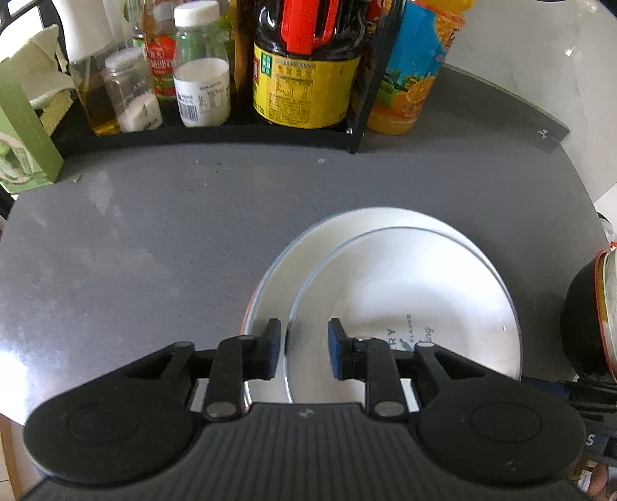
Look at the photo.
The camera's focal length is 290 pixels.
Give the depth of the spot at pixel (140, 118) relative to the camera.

around 0.230 metres

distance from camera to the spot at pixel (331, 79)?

around 0.207 metres

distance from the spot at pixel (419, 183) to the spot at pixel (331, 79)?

around 0.144 metres

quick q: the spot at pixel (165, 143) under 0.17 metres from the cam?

no

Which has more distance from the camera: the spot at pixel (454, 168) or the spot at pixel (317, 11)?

the spot at pixel (454, 168)

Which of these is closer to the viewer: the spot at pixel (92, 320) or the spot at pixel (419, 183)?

the spot at pixel (92, 320)

